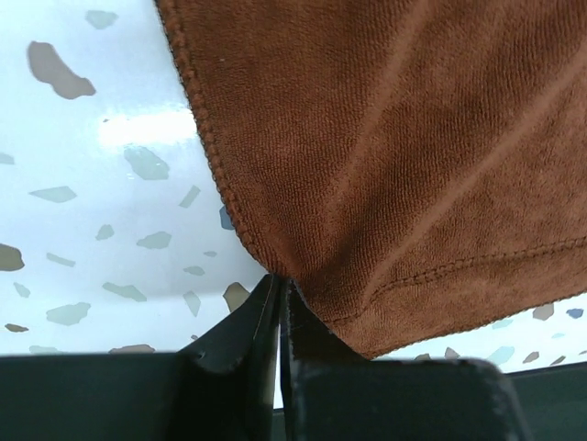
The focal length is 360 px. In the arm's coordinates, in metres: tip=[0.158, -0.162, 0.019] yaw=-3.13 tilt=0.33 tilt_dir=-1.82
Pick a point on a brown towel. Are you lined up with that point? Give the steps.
Brown towel: at (396, 142)
Going straight down, the gripper lands at: (278, 269)
Gap right in the picture ≈ 0.044 m
Gap up in the picture ≈ 0.055 m
Picture right, in the arm's axes = (cos(yaw), sin(yaw)) = (cos(-3.13), sin(-3.13)) = (-1.000, -0.012)
Picture up, in the arm's axes = (-sin(yaw), cos(yaw)) = (0.012, -1.000)
Move = gap right × picture right + gap up × picture up = 0.044 × (-1.000, -0.012) + 0.055 × (0.012, -1.000) = (-0.043, -0.056) m
Target = tip + move = (0.158, -0.162) + (-0.043, -0.056) = (0.115, -0.218) m
Distance to move = √((-0.043)² + (-0.056)²) = 0.071 m
Lined up (within 0.02 m)? 0.071 ≥ 0.02, so no
